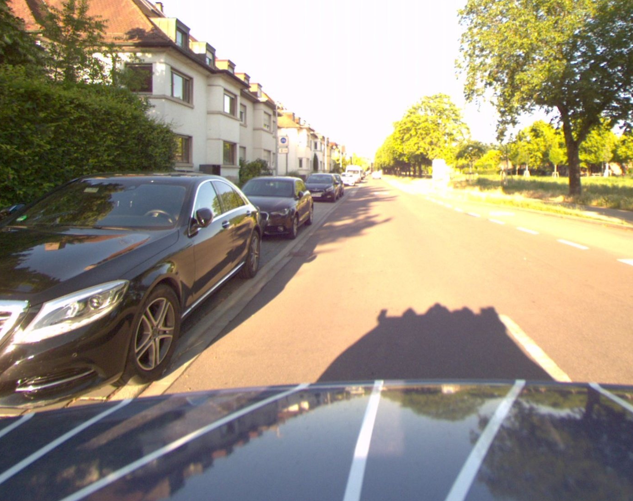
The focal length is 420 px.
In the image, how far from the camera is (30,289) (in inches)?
124

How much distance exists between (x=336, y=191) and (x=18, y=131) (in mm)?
14965

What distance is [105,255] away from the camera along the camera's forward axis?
383 cm

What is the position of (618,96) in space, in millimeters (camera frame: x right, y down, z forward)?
(11806, -5822, 13973)

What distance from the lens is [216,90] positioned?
23.2 meters

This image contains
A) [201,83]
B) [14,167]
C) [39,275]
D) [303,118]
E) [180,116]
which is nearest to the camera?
[39,275]

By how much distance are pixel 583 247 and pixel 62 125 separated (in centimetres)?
1037

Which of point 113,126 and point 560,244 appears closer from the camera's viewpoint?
point 560,244

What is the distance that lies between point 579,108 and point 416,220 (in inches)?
414

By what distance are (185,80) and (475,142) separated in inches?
1030

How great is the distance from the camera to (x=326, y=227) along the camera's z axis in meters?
12.9

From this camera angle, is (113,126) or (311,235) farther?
(311,235)

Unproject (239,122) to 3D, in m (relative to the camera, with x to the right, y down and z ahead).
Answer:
(-4.73, -8.16, 26.67)

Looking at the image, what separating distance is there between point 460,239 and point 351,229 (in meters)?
3.45

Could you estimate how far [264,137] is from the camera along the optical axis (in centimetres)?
3293

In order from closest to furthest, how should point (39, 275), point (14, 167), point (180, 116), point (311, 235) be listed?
point (39, 275)
point (14, 167)
point (311, 235)
point (180, 116)

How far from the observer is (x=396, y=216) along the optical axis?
14799 millimetres

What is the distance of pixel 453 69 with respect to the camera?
1800cm

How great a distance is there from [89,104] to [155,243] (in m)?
7.45

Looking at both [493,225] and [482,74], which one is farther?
[482,74]

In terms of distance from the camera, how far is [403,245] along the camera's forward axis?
9.29m

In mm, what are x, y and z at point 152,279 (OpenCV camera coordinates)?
(-1196, 190, 3495)

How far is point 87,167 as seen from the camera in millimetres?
9099
